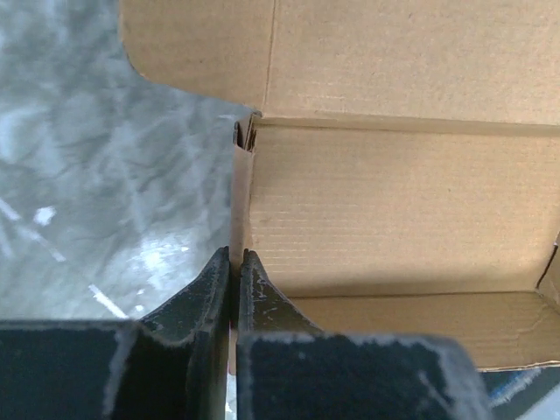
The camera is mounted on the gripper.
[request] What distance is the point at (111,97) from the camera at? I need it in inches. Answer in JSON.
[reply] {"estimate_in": 6}
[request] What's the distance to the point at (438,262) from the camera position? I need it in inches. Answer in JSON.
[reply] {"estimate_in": 8}
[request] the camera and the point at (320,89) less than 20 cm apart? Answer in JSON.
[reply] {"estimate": true}
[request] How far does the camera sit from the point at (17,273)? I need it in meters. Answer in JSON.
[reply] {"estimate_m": 0.15}
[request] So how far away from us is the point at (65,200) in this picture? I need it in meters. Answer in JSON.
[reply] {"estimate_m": 0.15}
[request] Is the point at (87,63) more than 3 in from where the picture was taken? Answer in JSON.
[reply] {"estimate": true}
